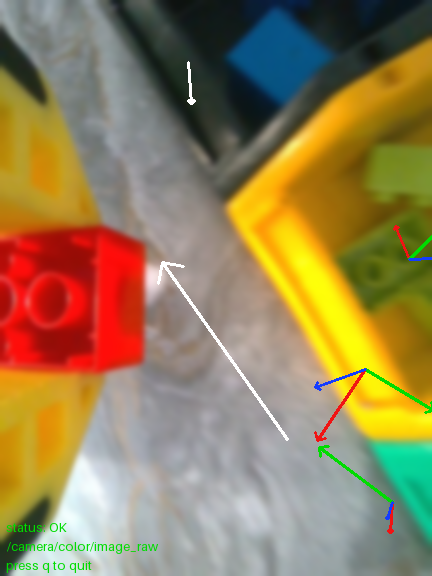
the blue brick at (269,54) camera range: 15.6 cm
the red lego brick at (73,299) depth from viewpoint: 8.0 cm
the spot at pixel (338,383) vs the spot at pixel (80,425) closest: the spot at pixel (80,425)
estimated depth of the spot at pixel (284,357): 18.5 cm
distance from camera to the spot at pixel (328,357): 15.1 cm
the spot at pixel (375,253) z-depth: 16.2 cm
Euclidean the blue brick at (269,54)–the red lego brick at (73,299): 14.3 cm
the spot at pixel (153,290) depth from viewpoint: 18.8 cm
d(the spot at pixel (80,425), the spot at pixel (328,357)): 10.9 cm
